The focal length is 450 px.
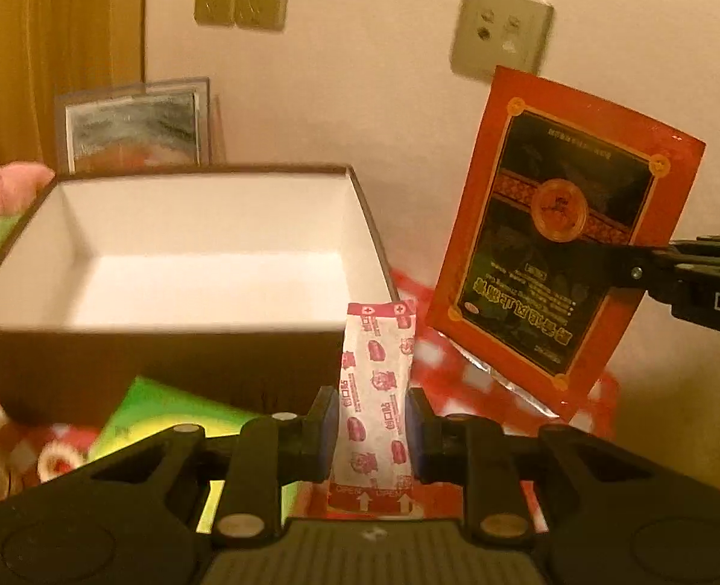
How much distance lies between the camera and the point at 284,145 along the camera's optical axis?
55.1 cm

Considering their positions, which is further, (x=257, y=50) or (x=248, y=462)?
(x=257, y=50)

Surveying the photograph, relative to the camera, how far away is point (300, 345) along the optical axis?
0.945 ft

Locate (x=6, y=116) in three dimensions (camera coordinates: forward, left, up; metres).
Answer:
(0.445, 0.495, 0.242)

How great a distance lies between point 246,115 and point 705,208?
552mm

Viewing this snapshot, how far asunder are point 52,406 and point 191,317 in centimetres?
17.5

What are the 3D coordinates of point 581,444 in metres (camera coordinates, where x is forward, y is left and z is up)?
(0.083, -0.047, -0.032)

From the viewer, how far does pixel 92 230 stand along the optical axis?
460 millimetres

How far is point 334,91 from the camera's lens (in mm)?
472

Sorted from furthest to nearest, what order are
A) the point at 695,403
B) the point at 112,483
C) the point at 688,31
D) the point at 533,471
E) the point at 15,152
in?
the point at 15,152, the point at 695,403, the point at 688,31, the point at 533,471, the point at 112,483

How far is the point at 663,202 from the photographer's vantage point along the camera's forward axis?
162 mm

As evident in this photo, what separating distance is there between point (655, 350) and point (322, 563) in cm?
47.6

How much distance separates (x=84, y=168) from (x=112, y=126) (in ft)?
0.219

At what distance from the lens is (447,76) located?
39.7cm

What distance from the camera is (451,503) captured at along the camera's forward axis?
0.308m

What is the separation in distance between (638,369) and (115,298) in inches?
22.77

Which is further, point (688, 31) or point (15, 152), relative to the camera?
point (15, 152)

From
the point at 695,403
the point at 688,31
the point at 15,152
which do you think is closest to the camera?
the point at 688,31

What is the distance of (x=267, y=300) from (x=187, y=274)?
104mm

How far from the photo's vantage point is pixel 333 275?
0.511 m

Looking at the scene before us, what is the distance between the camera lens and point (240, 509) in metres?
0.065

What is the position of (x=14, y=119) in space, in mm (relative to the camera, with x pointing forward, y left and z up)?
(459, 490, 240)

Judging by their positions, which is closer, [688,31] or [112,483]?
[112,483]
